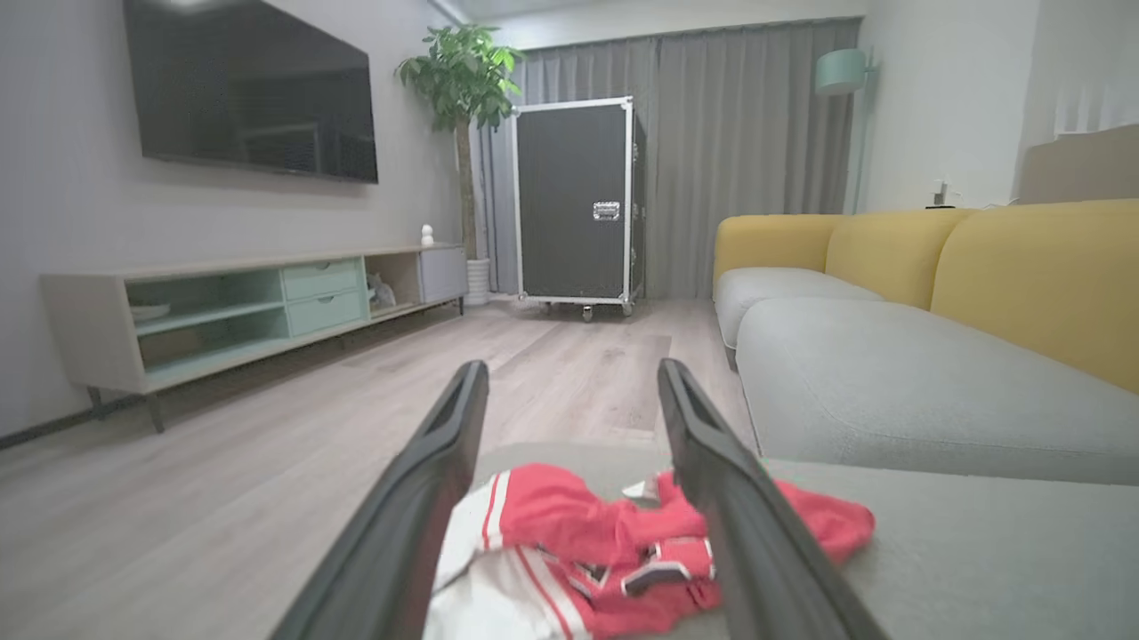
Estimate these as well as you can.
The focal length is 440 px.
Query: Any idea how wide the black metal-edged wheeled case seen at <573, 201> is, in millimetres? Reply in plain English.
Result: Width-wise, the black metal-edged wheeled case seen at <573, 201> comes in at 694 millimetres.
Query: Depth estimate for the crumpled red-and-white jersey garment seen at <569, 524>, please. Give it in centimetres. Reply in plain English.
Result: Seen from the camera, the crumpled red-and-white jersey garment seen at <569, 524> lies at a depth of 28 centimetres.
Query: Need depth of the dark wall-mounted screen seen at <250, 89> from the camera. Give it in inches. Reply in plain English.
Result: From the lens, the dark wall-mounted screen seen at <250, 89> is about 68 inches away.
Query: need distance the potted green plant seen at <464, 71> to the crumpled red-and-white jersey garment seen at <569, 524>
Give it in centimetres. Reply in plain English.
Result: Straight-line distance, the potted green plant seen at <464, 71> to the crumpled red-and-white jersey garment seen at <569, 524>: 326 centimetres.
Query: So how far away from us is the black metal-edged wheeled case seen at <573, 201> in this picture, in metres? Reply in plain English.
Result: Seen from the camera, the black metal-edged wheeled case seen at <573, 201> lies at a depth of 2.58 metres.
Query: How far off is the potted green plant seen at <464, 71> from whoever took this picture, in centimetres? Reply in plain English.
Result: The estimated depth of the potted green plant seen at <464, 71> from the camera is 284 centimetres.
